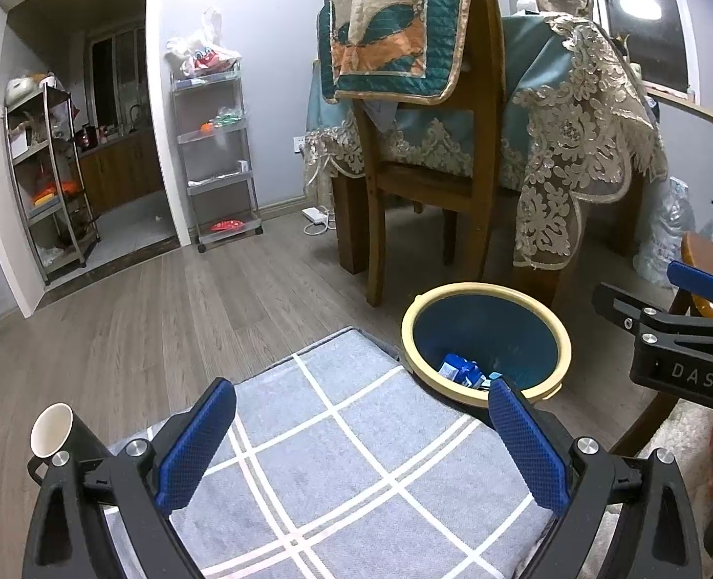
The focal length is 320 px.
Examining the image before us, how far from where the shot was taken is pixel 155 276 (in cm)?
123.6

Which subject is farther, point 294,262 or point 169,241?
point 169,241

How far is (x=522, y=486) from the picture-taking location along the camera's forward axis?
25.5cm

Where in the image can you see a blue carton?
[461,370]

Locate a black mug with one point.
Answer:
(51, 437)

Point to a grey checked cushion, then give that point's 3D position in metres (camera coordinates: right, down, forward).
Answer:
(346, 498), at (-0.012, 0.217, 0.276)

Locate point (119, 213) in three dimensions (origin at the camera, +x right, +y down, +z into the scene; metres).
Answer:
(-2.447, -0.795, 2.511)

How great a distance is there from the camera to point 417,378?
0.40 metres

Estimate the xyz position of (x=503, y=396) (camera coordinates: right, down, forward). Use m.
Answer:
(0.053, 0.038, 0.100)

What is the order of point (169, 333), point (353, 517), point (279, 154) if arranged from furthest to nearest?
point (279, 154) → point (169, 333) → point (353, 517)

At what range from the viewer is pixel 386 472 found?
29.8cm

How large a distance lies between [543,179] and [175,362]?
0.96 m

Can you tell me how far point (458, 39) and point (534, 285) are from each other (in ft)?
1.42

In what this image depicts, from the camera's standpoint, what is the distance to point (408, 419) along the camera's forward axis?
0.35 metres

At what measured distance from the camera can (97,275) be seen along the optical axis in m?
1.32

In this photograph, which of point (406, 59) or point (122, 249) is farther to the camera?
point (122, 249)

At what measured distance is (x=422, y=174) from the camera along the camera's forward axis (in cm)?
66.5

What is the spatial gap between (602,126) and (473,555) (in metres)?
0.54

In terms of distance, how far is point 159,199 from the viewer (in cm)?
264.4

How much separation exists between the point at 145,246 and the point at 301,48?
57.01 inches
